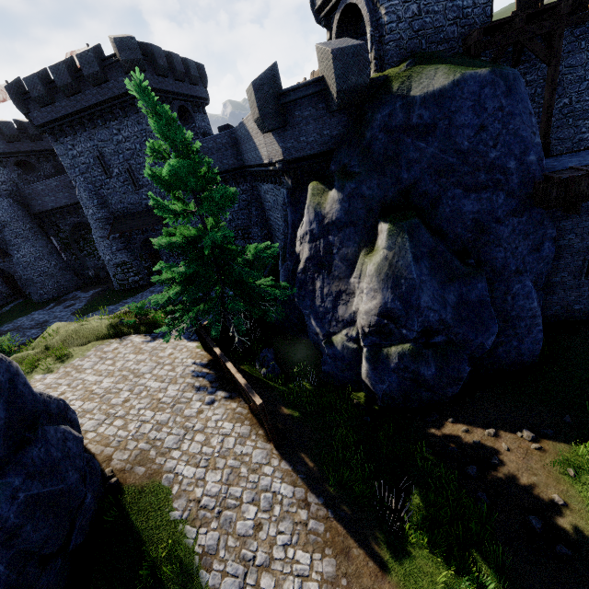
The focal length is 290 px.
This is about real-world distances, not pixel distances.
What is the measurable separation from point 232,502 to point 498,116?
46.7ft

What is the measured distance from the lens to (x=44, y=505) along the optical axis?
5141 mm

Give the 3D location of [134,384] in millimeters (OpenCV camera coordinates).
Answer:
(-6104, 3430, 11258)

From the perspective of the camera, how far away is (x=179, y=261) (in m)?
27.4

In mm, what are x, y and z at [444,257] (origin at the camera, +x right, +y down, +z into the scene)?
(5053, -1252, 9891)

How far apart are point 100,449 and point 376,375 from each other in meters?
9.07

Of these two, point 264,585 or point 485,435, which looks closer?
point 264,585

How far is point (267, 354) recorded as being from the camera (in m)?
13.0

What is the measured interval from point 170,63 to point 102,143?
835 cm

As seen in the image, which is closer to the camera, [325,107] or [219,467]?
[219,467]

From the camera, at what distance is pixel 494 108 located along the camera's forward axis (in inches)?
382

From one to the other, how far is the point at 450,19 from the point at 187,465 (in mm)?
18694

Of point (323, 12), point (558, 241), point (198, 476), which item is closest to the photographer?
point (198, 476)

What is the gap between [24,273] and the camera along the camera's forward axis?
3081 centimetres

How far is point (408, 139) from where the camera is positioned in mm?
10695

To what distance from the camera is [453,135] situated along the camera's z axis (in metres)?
10.1

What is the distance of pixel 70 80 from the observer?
2055cm

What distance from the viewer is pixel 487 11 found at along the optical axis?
12.1m

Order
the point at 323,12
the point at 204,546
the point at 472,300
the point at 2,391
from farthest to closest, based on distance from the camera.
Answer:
the point at 323,12 → the point at 472,300 → the point at 204,546 → the point at 2,391

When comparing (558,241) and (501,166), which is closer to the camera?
(501,166)

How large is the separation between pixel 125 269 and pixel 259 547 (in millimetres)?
27057

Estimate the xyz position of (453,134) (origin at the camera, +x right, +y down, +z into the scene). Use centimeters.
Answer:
(544, -547, 1009)

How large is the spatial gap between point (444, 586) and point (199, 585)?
534cm
